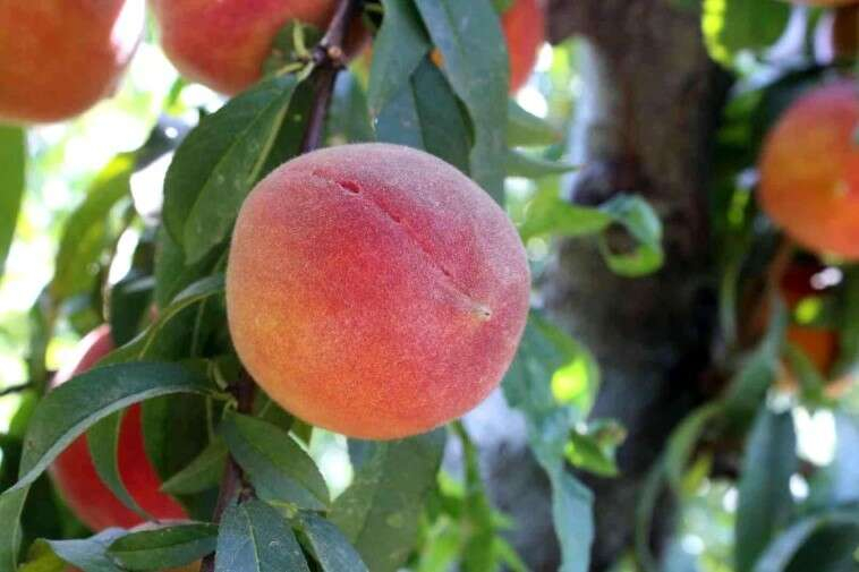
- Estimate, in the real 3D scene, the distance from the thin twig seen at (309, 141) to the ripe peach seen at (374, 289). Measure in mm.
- About 83 mm, straight-line.
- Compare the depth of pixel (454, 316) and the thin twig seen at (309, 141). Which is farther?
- The thin twig seen at (309, 141) is further away.
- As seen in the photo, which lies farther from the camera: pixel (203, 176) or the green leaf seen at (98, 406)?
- Pixel (203, 176) is farther.
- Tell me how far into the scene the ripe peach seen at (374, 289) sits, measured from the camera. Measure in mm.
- Its depth is about 377 mm.
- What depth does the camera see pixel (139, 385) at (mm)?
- Pixel (139, 385) sits about 406 mm away.
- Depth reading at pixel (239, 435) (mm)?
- Roughly 419 mm from the viewpoint.
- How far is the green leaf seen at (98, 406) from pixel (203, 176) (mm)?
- Roughly 88 mm in a straight line.
